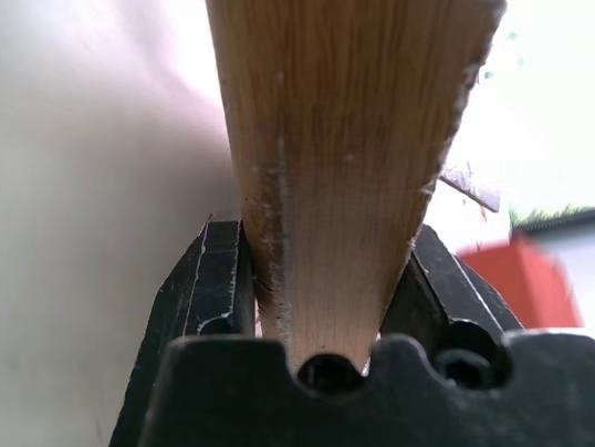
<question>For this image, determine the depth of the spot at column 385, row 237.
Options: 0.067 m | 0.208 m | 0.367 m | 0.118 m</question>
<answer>0.067 m</answer>
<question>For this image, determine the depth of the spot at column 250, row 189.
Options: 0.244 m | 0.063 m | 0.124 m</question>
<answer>0.063 m</answer>
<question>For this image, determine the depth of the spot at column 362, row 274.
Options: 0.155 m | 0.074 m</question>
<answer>0.074 m</answer>
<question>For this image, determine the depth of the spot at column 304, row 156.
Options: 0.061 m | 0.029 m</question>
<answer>0.061 m</answer>
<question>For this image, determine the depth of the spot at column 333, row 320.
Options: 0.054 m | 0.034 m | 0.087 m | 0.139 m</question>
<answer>0.087 m</answer>
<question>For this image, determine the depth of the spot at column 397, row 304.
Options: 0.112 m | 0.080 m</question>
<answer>0.080 m</answer>
